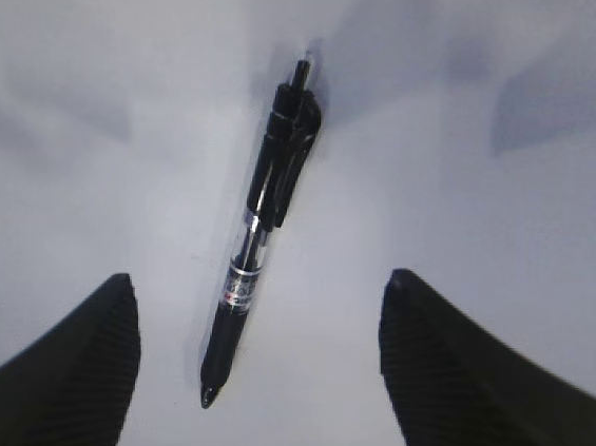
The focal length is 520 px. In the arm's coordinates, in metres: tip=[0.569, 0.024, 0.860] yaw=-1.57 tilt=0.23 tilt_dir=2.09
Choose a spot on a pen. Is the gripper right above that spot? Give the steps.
Pen: at (294, 119)
Spot straight below the gripper: (285, 172)
Gap right in the image ≈ 0.002 m
Gap up in the image ≈ 0.018 m
Image right, in the arm's axes = (cos(yaw), sin(yaw)) = (cos(-1.57), sin(-1.57)) = (0.001, -1.000)
Image up, in the arm's axes = (-sin(yaw), cos(yaw)) = (1.000, 0.001)
Move = gap right × image right + gap up × image up = 0.002 × (0.001, -1.000) + 0.018 × (1.000, 0.001) = (0.018, -0.002) m
New position = tip + move = (0.569, 0.024) + (0.018, -0.002) = (0.587, 0.022) m
Distance to move = √(0.018² + (-0.002)²) = 0.018 m
Lined up (within 0.02 m)? 0.018 < 0.02, so yes
